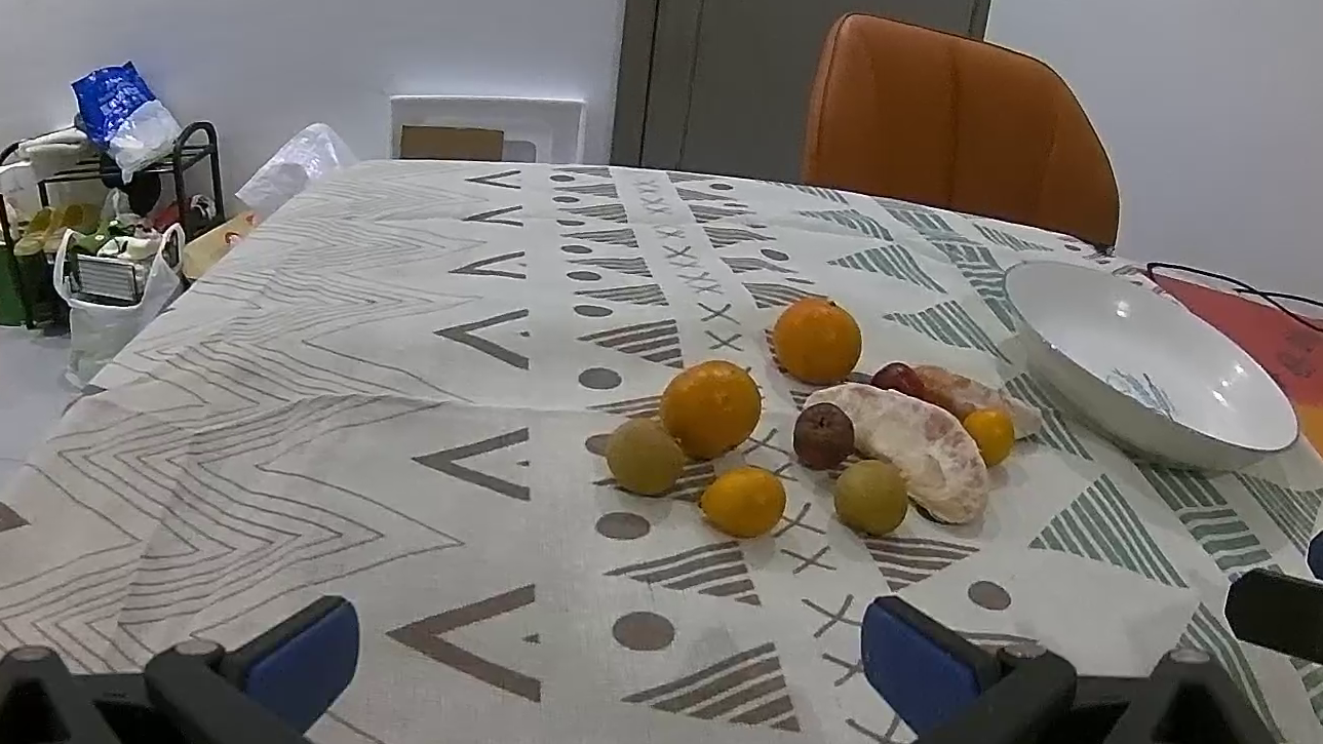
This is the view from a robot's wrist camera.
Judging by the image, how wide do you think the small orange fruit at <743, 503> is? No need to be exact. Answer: 30 mm
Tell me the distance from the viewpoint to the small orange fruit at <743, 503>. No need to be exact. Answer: 256 mm
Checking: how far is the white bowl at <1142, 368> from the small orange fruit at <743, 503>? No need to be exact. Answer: 334 mm
